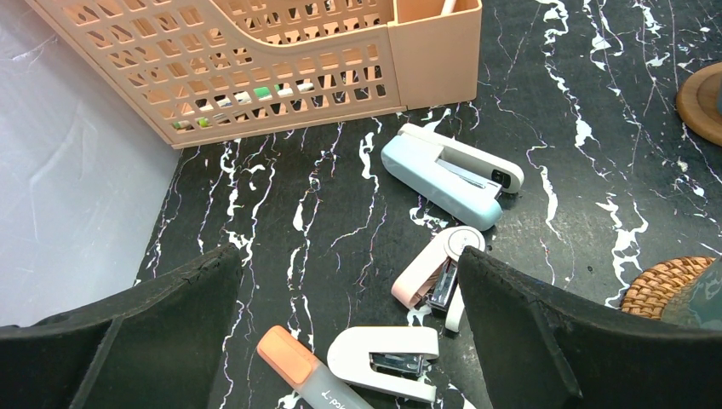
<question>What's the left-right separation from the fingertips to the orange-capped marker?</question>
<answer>In the left-right direction, the orange-capped marker is displaced from the claw by 0.017 m left.</answer>
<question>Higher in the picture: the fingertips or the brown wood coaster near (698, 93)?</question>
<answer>The brown wood coaster near (698, 93) is higher in the picture.</answer>
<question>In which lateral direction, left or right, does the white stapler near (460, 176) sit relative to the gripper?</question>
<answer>With the gripper as reference, the white stapler near (460, 176) sits to the right.</answer>
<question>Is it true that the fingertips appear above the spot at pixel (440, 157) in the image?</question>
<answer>No.</answer>
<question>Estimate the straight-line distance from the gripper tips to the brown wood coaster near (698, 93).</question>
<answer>Measured from the fingertips, the brown wood coaster near (698, 93) is 0.311 m away.</answer>
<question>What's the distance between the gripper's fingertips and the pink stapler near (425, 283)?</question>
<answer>The distance separating the pink stapler near (425, 283) from the fingertips is 0.113 m.</answer>
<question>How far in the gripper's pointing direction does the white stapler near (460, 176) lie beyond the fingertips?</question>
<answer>The forward distance from the fingertips along the gripper's axis to the white stapler near (460, 176) is 0.109 m.</answer>
